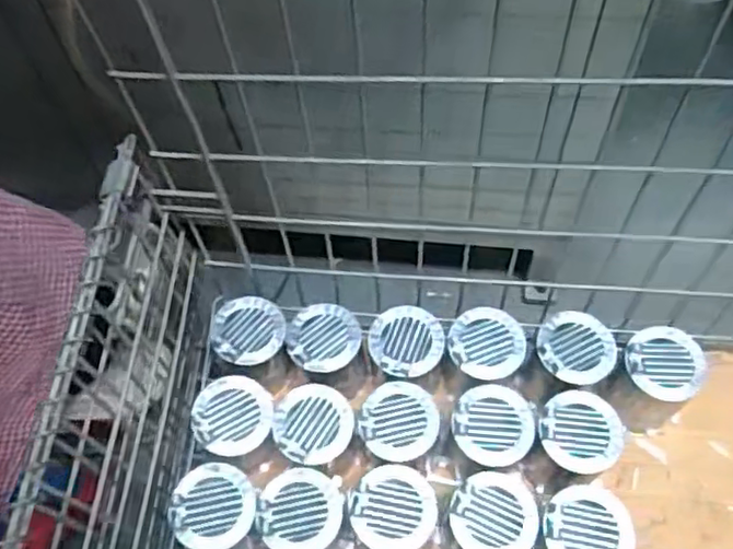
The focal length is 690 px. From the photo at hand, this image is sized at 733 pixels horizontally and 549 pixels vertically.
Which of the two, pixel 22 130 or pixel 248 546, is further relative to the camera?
pixel 22 130

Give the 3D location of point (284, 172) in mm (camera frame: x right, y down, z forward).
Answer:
(-107, -135, 908)

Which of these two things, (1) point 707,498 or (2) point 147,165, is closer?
(2) point 147,165

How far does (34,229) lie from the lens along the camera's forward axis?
0.58 meters

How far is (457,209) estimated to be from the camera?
3.096 ft

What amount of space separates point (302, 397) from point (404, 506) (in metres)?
0.16

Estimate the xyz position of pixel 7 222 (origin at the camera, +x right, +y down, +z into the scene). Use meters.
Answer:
(-0.284, -0.041, 0.545)

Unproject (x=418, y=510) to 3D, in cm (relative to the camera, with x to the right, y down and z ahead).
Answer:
(5.3, 24.1, 70.7)

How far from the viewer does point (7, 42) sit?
2.466 ft

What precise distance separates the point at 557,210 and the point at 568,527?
38.9cm

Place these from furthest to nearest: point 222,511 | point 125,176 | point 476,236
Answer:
point 476,236 → point 222,511 → point 125,176

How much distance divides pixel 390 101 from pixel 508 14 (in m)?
0.18

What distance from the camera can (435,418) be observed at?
29.64 inches

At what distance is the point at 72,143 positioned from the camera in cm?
84.5

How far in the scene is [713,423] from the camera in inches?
32.48

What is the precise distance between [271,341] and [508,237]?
382 mm

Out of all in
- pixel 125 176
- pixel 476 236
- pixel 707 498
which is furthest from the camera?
pixel 476 236

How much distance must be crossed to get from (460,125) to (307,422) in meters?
0.38

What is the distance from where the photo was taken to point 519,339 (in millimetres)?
786

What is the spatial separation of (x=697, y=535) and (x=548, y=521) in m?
0.21

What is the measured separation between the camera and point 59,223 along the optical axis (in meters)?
0.64

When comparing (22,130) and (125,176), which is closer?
(125,176)

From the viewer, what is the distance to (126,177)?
2.112ft
